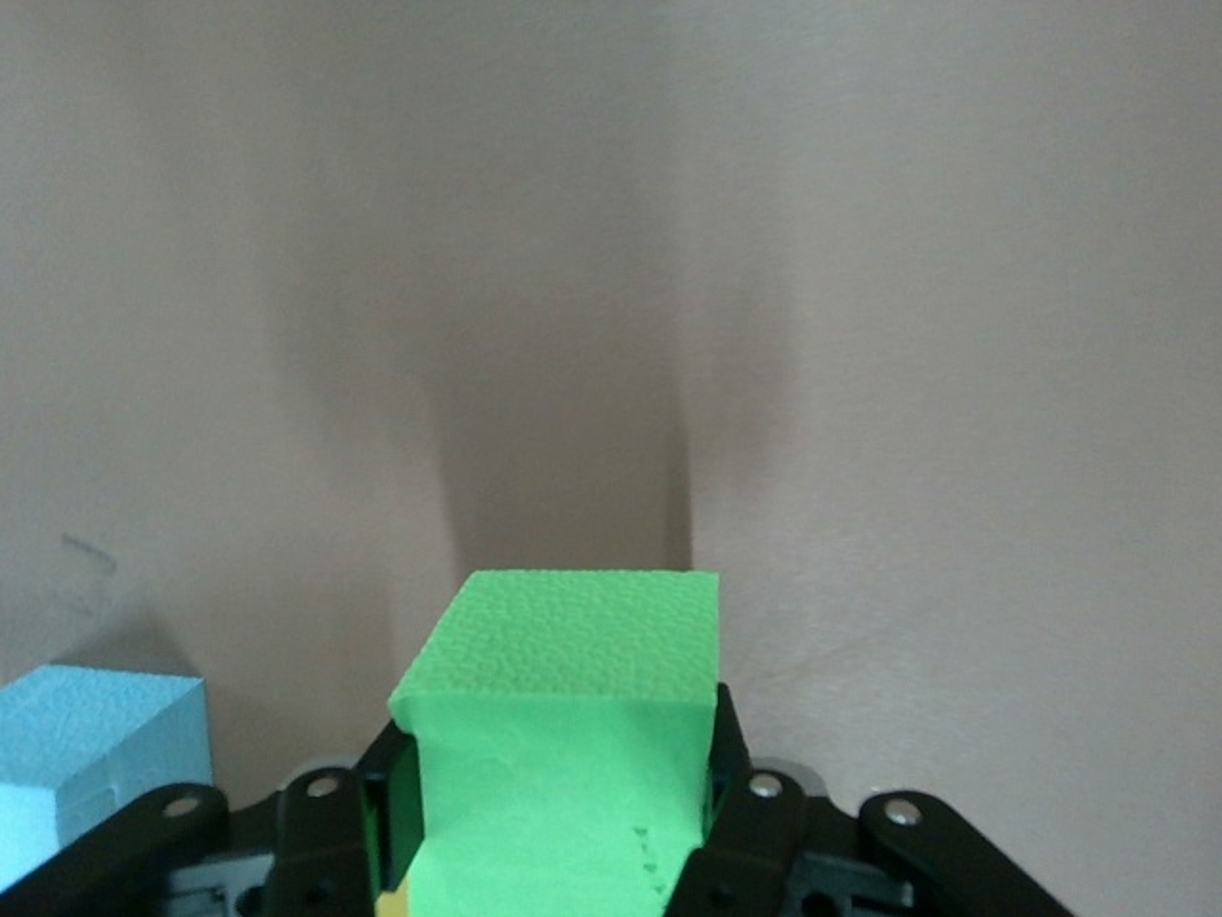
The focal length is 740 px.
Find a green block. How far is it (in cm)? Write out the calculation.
Position in the image: (558, 698)
Opposite edges: (421, 744), (709, 744)
Size in pixels = 709 − 421 = 288 px
Real size ≈ 5.1 cm
Depth = focal length × real size / size in pixels = 740 × 5.1 / 288 = 13.1 cm
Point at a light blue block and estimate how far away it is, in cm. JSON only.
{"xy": [90, 736], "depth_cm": 21.2}
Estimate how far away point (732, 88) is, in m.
0.190
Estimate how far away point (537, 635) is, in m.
0.149
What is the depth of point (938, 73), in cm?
18.4
